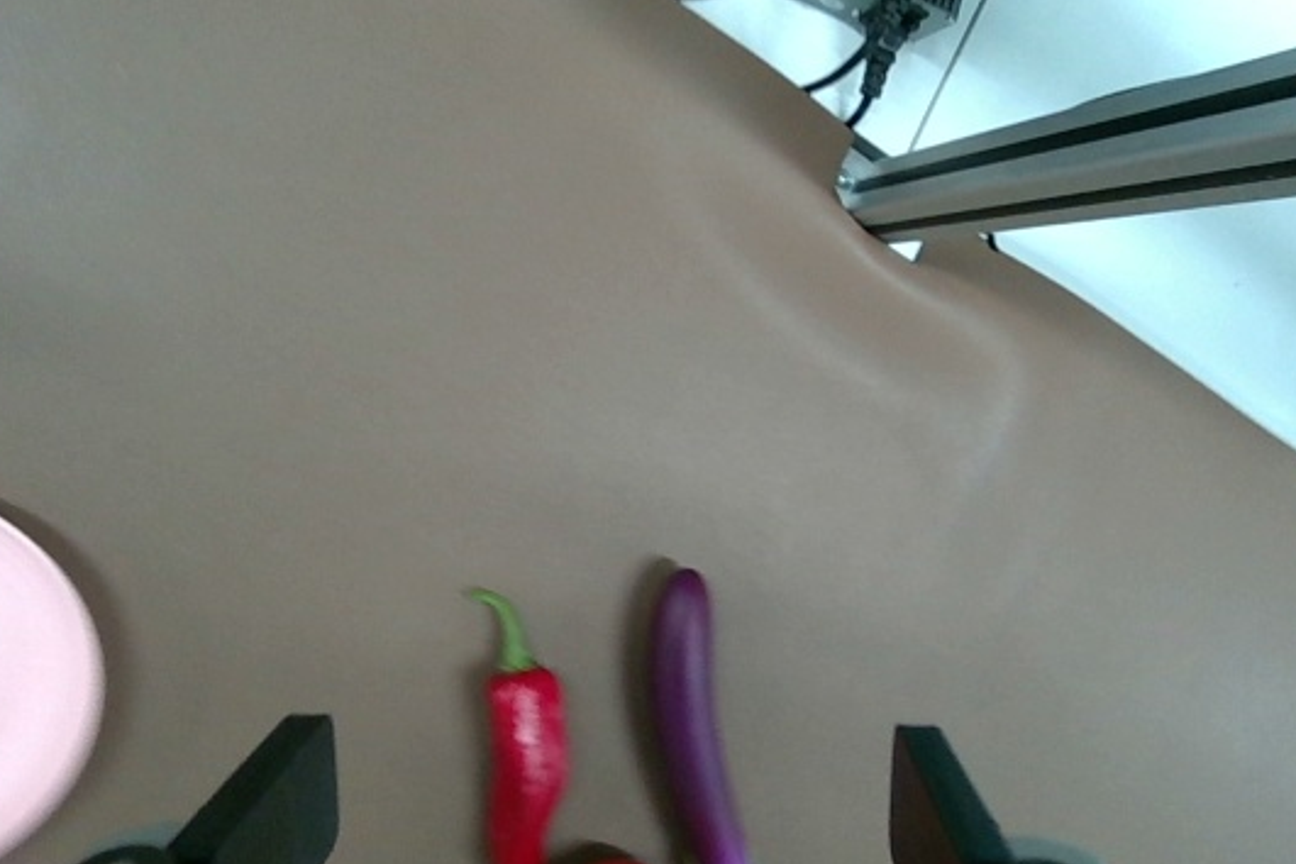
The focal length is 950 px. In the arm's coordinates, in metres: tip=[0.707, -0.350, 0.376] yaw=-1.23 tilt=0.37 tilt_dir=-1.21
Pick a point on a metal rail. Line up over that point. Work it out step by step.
Metal rail: pixel (1153, 118)
Spot straight below the gripper: (405, 487)
Offset right in the picture: about 0.252 m
Offset up in the picture: about 0.156 m
Picture right, in the arm's axes = (cos(yaw), sin(yaw)) = (cos(-1.23), sin(-1.23)) = (0.334, -0.942)
Picture up, in the arm's axes = (-sin(yaw), cos(yaw)) = (0.942, 0.334)
Move = offset right * picture right + offset up * picture up = 0.252 * (0.334, -0.942) + 0.156 * (0.942, 0.334) = (0.231, -0.185) m
New position = tip + move = (0.707, -0.350) + (0.231, -0.185) = (0.938, -0.535) m
Length of the move = sqrt(0.231^2 + (-0.185)^2) = 0.296 m
Lined up before moving (within 0.02 m)? 0.296 >= 0.02, so no
